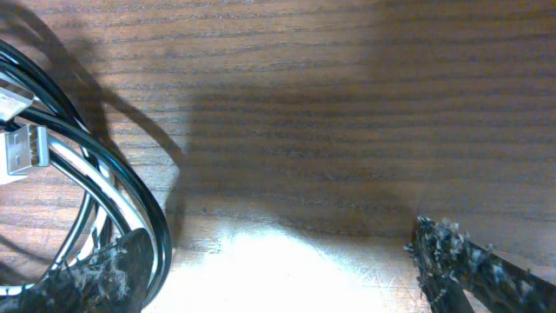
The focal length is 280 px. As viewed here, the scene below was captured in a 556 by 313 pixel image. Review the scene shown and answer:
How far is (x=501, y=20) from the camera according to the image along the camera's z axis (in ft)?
0.27

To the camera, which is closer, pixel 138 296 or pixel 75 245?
pixel 138 296

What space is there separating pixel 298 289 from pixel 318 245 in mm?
19

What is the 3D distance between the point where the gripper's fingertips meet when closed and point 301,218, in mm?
16

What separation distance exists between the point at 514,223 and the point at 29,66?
162 millimetres

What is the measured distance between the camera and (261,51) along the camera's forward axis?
0.09 metres

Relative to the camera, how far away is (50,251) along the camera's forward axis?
0.371 feet

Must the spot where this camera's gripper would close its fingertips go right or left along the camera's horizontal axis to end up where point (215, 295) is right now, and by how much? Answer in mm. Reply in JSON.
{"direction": "left", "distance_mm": 23}

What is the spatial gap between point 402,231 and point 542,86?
61 mm

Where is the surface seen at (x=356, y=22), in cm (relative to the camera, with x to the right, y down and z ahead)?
(2.5, -4.2, 8.8)

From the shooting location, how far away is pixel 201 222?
0.342 feet

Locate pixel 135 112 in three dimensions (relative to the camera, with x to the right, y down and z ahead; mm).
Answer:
(-50, -15, 100)

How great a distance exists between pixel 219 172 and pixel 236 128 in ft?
0.06

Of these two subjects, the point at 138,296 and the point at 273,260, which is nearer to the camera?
the point at 138,296

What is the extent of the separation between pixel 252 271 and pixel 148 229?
0.04m

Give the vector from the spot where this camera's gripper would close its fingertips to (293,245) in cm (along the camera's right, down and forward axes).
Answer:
(0.7, -0.2, 0.7)

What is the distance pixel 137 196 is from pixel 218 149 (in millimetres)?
30

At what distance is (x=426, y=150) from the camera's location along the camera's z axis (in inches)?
3.62

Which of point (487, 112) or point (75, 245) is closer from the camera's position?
point (487, 112)

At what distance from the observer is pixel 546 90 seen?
0.09m

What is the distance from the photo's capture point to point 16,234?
0.11 m

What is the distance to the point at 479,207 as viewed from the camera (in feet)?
0.30

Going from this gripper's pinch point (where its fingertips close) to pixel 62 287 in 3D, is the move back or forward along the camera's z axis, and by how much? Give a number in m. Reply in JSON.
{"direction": "back", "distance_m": 0.035}

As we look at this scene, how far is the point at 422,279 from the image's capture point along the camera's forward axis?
0.09m

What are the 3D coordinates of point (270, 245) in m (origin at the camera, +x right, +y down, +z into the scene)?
(-0.002, 0.033, 0.103)
